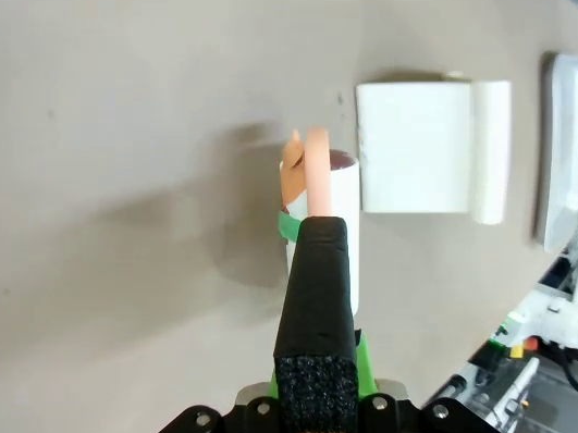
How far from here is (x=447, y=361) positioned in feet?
1.680

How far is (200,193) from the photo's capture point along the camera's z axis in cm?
23.1

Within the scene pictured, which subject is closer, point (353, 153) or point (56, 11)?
point (56, 11)

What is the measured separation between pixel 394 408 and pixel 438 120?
232 millimetres

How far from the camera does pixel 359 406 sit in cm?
9.4

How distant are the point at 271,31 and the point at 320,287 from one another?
181 millimetres

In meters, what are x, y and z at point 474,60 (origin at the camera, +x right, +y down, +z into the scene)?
(0.201, -0.172, 0.376)

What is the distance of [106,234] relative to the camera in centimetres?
20.2

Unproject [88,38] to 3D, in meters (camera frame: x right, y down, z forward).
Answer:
(-0.102, -0.092, 0.170)

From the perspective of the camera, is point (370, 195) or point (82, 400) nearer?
point (82, 400)

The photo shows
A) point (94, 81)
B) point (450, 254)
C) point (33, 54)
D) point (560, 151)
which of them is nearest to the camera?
point (33, 54)

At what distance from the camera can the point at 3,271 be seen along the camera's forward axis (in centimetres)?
16.9

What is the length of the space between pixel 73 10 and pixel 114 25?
25 millimetres

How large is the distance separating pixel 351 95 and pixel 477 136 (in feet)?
0.320

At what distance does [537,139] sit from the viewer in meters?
0.536

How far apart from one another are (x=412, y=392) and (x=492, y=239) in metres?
0.236

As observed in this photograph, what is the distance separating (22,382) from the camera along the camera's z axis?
183 millimetres

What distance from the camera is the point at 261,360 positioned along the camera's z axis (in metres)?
0.293

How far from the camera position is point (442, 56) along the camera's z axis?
34.0 cm

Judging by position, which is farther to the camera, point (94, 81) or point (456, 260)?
point (456, 260)

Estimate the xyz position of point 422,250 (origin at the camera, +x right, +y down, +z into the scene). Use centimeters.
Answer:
(13.8, 3.5, 39.1)

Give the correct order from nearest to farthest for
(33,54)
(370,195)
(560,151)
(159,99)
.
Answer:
(33,54)
(159,99)
(370,195)
(560,151)

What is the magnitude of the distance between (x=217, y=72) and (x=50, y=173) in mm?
109
